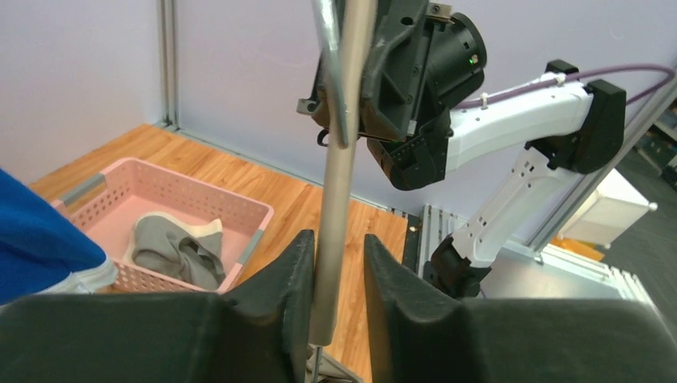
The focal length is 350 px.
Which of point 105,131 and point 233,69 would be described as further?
point 233,69

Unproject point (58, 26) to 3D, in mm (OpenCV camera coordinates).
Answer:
(-484, -285, 576)

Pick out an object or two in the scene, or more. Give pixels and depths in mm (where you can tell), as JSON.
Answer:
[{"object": "bare beige hanger", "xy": [340, 159]}, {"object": "pink basket", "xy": [207, 187], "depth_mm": 623}]

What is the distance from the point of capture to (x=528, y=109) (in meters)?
0.366

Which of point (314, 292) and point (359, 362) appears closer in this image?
point (314, 292)

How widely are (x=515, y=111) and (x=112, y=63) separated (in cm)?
76.6

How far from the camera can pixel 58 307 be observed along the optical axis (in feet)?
0.112

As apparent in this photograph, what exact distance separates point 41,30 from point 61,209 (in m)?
0.299

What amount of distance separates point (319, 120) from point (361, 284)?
0.495 meters

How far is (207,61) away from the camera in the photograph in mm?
837

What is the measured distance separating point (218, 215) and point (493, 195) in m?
0.484

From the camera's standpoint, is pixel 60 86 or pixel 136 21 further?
pixel 136 21

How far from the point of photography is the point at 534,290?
0.750 meters

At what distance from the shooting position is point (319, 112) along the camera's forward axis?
0.190m

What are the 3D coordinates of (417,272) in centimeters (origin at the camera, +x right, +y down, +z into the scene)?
(15.4, 16.2, 72.2)

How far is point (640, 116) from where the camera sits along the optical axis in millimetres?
637

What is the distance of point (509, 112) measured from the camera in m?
0.363

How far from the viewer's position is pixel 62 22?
1.904ft
